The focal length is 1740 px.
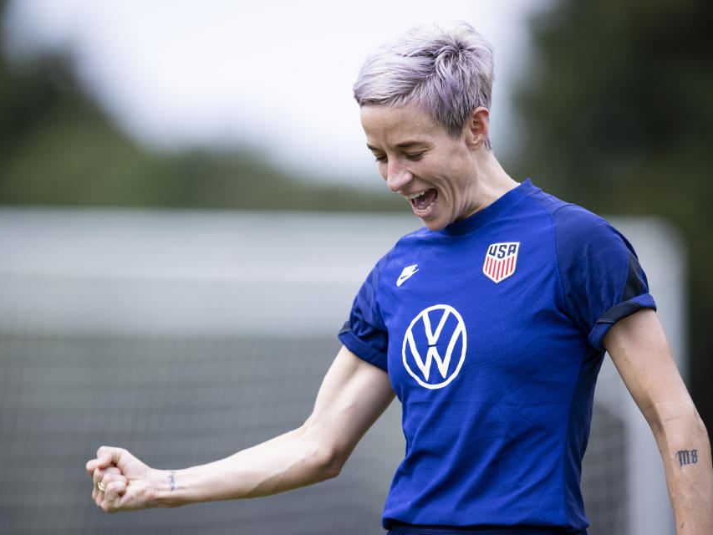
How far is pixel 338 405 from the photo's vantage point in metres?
5.10

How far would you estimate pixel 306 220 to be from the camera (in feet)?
72.0

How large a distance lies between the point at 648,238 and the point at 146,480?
40.2 feet

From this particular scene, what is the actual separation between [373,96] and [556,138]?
2435cm

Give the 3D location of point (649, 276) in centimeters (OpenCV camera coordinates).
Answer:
(260, 8, 1538)

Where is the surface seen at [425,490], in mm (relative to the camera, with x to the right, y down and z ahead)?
(171, 555, 4331)

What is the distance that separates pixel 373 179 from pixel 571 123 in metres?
17.3

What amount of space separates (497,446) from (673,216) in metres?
21.6

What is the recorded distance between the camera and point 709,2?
2577cm

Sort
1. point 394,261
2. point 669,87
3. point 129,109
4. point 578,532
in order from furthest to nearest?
point 129,109
point 669,87
point 394,261
point 578,532

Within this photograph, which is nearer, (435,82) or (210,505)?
(435,82)

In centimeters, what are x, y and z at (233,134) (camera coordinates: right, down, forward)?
(-347, -377, 4922)

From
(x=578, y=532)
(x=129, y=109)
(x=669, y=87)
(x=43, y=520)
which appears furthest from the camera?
(x=129, y=109)

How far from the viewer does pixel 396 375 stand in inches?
180

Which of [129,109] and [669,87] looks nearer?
[669,87]

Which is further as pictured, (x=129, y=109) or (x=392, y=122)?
(x=129, y=109)

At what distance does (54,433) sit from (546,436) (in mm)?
15792

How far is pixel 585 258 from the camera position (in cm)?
408

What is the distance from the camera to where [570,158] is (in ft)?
92.2

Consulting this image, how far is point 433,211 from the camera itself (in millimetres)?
4537

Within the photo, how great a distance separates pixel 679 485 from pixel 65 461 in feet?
51.6

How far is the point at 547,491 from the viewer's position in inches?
161

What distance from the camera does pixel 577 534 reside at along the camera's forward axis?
417 cm
